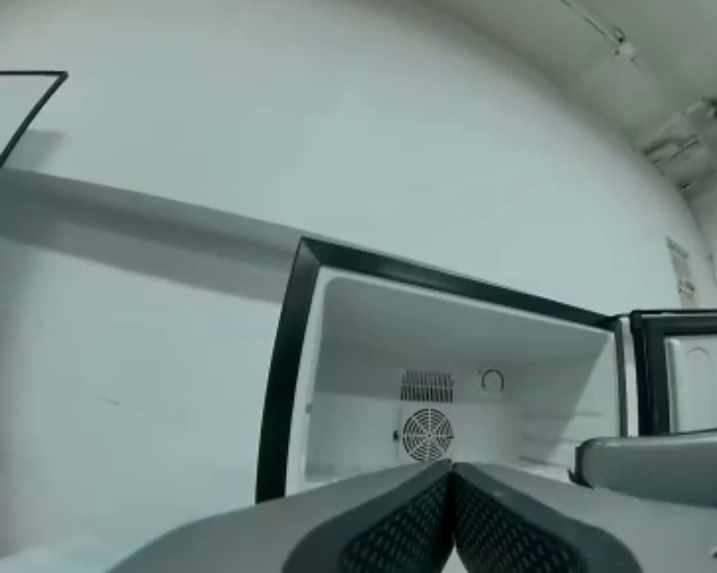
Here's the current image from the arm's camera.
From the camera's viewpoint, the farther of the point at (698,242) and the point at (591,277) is the point at (698,242).
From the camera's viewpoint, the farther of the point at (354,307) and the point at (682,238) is the point at (682,238).
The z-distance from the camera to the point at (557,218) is 1.01 meters.
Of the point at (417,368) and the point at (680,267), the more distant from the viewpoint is the point at (680,267).
